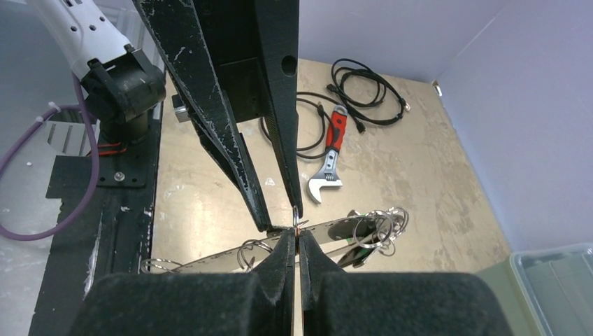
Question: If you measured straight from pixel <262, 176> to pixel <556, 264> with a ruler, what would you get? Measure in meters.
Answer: 0.473 m

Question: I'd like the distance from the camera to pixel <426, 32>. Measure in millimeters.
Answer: 754 mm

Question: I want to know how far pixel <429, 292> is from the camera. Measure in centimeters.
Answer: 3.3 cm

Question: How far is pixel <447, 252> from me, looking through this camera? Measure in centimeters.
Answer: 59.0 cm

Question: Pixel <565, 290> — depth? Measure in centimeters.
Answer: 43.1 cm

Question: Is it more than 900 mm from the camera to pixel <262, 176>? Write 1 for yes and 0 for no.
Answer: 0

